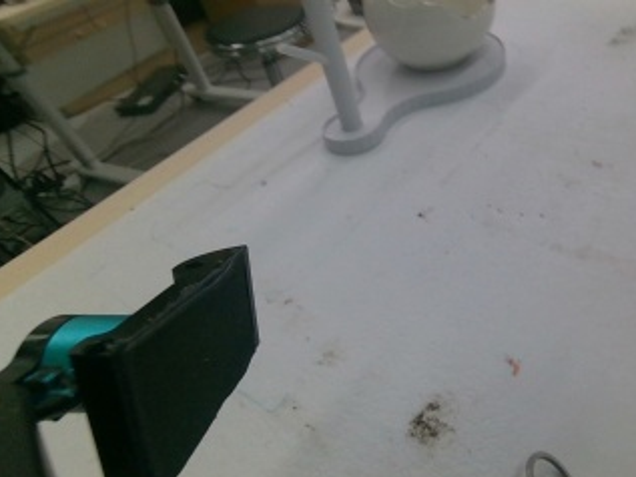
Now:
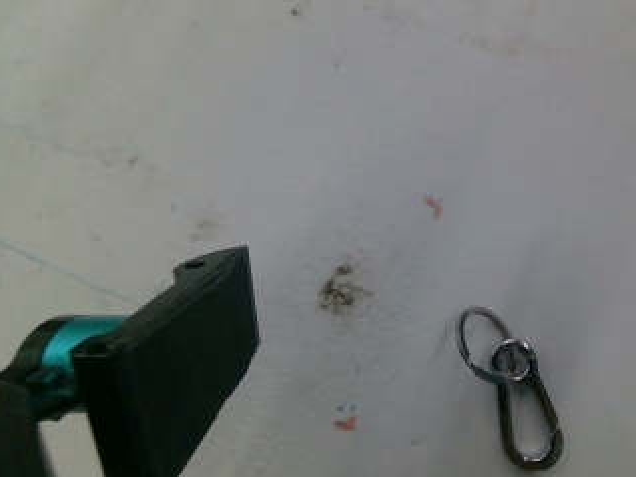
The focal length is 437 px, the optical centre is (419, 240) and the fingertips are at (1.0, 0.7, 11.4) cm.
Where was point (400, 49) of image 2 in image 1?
[494, 246]
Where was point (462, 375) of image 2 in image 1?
out of view
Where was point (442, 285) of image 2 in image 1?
[515, 432]
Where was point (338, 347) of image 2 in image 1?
[419, 473]
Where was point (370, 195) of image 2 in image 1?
[461, 349]
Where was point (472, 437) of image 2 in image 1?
out of view
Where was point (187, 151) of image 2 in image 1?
[327, 299]
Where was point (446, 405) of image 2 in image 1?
out of view
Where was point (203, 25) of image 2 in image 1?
[355, 218]
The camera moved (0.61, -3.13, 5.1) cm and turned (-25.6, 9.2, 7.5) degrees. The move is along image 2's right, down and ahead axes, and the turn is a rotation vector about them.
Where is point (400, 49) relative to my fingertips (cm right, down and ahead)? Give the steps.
In image 1: (494, 246)
Lens distortion: small, but the parallax is too slight for a reliable depth
Depth ≈ 22.5 cm
Right of the camera = (x - centre x) * depth / focal length = (400 - 419) * 22.5 / 437 = -1.0 cm
Down from the camera = (y - centre y) * depth / focal length = (49 - 240) * 22.5 / 437 = -9.8 cm
From the fingertips = (right, down, depth) - fingertips = (-1.0, -9.8, 22.5) - (1.0, 0.7, 11.4) = (-2.0, -10.5, 11.1) cm
Between the fingers? no
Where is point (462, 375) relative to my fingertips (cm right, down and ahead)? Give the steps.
In image 1: out of view, so can't triangulate
Depth ≈ 17.6 cm
Right of the camera = (x - centre x) * depth / focal length = (462 - 419) * 17.6 / 437 = 1.7 cm
Down from the camera = (y - centre y) * depth / focal length = (375 - 240) * 17.6 / 437 = 5.4 cm
From the fingertips = (right, down, depth) - fingertips = (1.7, 5.4, 17.6) - (1.0, 0.7, 11.4) = (0.7, 4.7, 6.2) cm
Between the fingers? no
